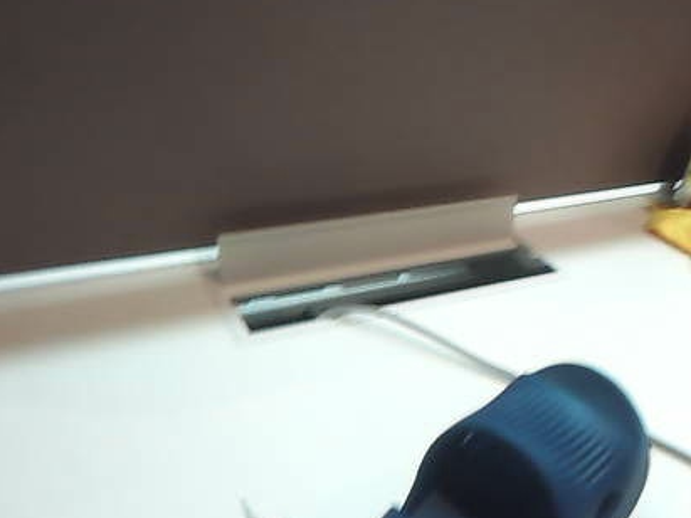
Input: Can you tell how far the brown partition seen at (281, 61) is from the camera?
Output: The brown partition seen at (281, 61) lies at roughly 726 mm from the camera.
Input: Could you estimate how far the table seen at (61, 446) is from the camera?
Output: The table seen at (61, 446) appears at a camera distance of 583 mm.
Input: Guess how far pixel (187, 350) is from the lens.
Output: The scene depth at pixel (187, 350) is 694 mm.
